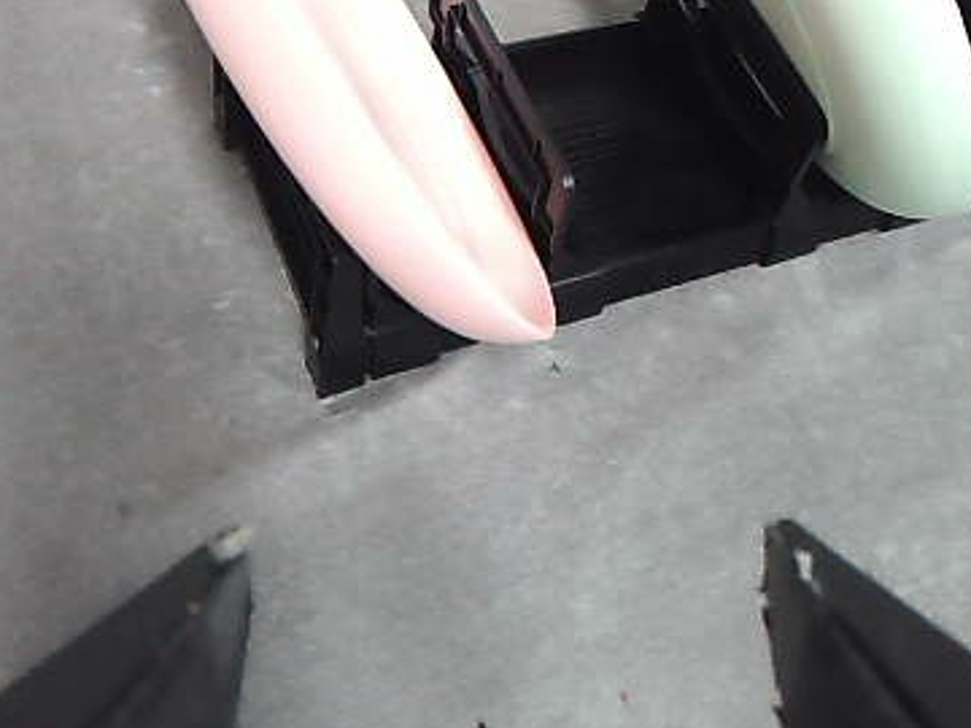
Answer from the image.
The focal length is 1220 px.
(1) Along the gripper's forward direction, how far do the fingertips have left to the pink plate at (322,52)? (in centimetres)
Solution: 16 centimetres
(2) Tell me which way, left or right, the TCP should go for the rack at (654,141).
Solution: right
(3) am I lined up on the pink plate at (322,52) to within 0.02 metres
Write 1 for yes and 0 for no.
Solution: 0
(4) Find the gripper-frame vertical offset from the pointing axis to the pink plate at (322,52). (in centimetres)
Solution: up: 2 centimetres
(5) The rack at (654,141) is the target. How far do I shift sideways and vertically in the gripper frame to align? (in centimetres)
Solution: right: 5 centimetres, down: 5 centimetres
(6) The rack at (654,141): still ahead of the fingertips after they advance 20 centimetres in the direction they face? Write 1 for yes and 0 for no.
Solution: 1
